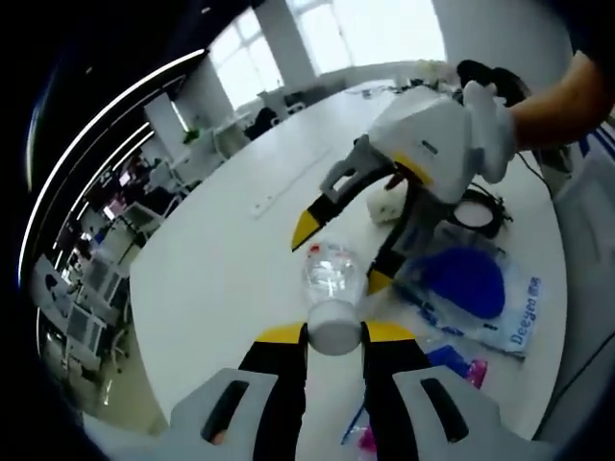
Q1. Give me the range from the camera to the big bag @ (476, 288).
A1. around 18.0 cm

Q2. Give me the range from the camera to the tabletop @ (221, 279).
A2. around 33.4 cm

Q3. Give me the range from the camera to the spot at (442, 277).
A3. around 20.6 cm

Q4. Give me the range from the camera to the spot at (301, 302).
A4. around 25.8 cm

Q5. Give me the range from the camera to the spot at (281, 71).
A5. around 222.6 cm

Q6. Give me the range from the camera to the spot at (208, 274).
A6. around 35.5 cm

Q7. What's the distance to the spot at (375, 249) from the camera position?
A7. around 27.7 cm

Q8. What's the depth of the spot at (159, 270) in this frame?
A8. around 43.7 cm

